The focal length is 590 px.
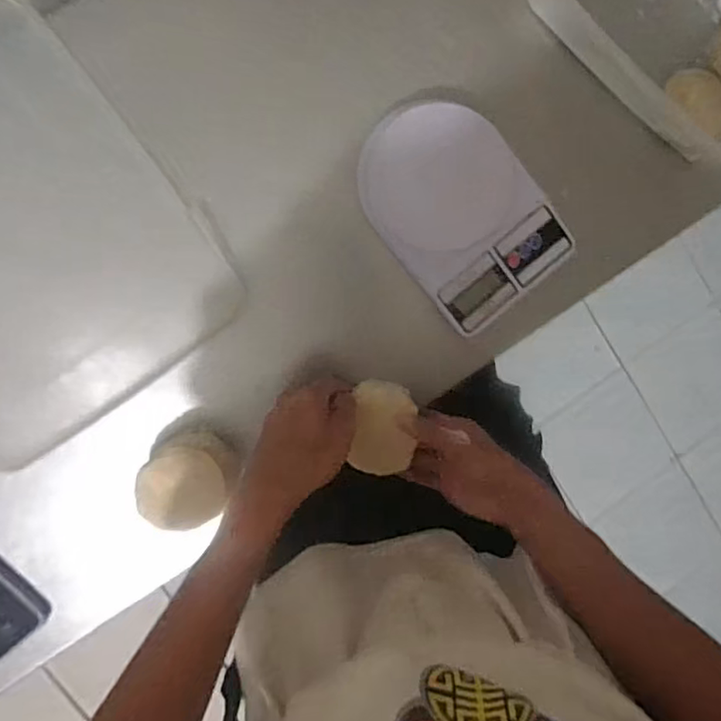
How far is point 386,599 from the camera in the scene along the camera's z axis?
50.7 centimetres

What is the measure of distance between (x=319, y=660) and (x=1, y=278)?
424 mm

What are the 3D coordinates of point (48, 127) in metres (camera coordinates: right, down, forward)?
(-0.276, -0.211, 0.536)

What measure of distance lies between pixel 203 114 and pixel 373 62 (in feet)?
0.587

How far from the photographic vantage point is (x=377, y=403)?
1.872 feet

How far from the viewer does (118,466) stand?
655 millimetres

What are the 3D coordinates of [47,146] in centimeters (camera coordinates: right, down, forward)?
(-27.9, -19.6, 54.2)

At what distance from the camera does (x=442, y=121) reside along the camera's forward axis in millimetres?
517

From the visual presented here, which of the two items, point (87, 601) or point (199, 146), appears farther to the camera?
point (87, 601)

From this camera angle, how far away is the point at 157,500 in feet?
1.861

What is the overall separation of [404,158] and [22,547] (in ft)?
1.674

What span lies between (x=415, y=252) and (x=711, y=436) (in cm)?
145.6

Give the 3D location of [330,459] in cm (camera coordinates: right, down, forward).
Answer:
(-2.0, 7.1, 47.3)

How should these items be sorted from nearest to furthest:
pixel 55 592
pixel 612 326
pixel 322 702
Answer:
pixel 322 702 < pixel 55 592 < pixel 612 326

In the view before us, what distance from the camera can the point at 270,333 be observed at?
0.621 m

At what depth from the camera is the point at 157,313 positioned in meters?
0.584

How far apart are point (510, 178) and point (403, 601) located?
0.377 metres

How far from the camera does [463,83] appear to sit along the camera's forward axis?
1.918 ft

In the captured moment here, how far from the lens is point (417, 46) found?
57.1cm

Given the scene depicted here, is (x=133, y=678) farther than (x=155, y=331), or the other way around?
(x=155, y=331)

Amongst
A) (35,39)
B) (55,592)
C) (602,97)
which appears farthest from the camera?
(55,592)

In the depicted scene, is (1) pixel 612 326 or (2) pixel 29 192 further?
(1) pixel 612 326

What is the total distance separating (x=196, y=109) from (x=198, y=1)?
3.86 inches
